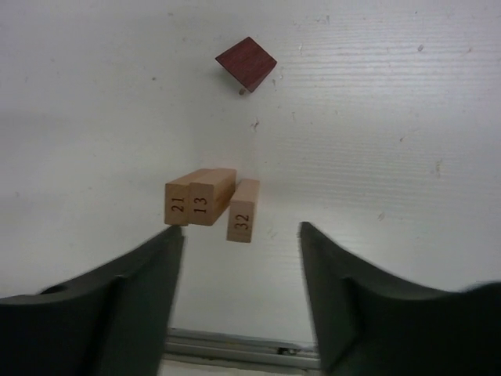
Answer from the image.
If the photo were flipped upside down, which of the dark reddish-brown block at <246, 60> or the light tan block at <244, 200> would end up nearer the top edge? the light tan block
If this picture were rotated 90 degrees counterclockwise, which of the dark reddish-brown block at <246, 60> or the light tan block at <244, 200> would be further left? the dark reddish-brown block
